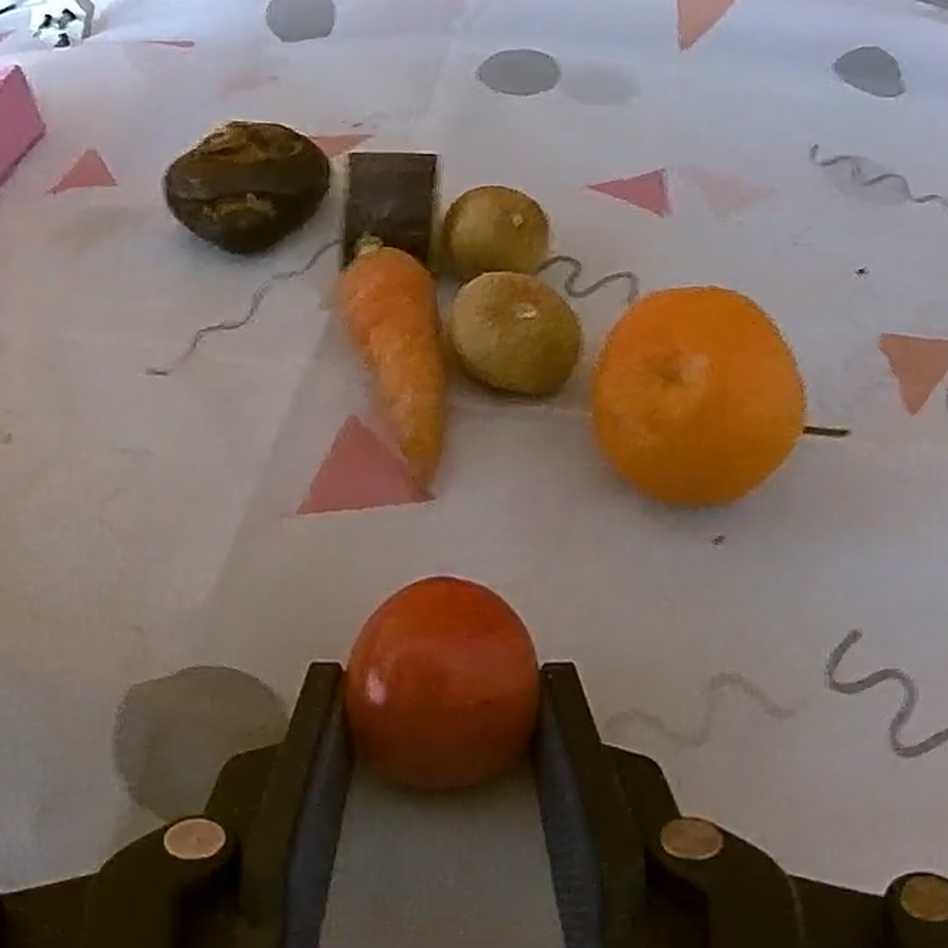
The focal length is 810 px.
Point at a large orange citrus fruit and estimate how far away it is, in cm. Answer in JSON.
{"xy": [700, 392], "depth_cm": 13.3}
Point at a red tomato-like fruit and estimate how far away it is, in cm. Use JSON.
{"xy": [445, 688], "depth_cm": 10.5}
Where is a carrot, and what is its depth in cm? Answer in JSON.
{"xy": [387, 292], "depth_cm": 16.8}
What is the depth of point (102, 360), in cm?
18.7
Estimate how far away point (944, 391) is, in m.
0.16
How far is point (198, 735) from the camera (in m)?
0.13
